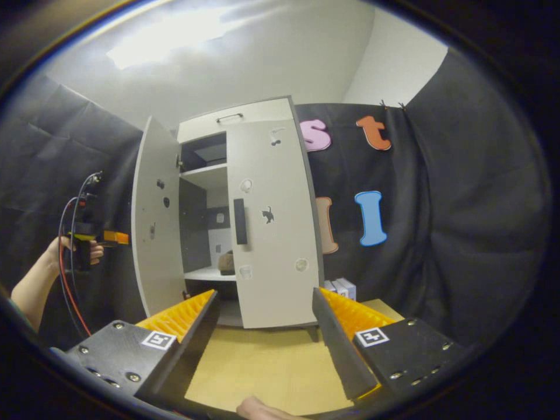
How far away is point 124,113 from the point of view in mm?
1427

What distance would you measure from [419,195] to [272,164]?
89.6 cm

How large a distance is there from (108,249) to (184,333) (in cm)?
98.1

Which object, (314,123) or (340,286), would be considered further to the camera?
(314,123)

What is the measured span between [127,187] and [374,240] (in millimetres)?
1448

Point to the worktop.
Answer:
(263, 373)

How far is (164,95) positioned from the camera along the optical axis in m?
1.457

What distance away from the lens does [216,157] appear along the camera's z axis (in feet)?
3.045

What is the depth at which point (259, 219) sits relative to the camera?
1.954 feet

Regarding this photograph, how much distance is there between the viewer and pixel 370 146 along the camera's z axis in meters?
0.963

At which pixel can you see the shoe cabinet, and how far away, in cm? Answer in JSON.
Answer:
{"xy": [240, 116], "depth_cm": 68.4}

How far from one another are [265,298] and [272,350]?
239 mm

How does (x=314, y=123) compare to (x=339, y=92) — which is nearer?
(x=314, y=123)

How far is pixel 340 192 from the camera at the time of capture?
0.949 meters

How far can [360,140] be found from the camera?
3.181ft

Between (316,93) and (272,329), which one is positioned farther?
(316,93)

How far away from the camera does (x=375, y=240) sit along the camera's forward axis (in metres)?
0.912

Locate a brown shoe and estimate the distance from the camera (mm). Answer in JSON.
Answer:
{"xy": [226, 262], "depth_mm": 621}

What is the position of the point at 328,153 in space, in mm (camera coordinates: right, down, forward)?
(271, -353, 976)

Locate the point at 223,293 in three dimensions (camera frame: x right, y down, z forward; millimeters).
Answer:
(-276, 473, 817)
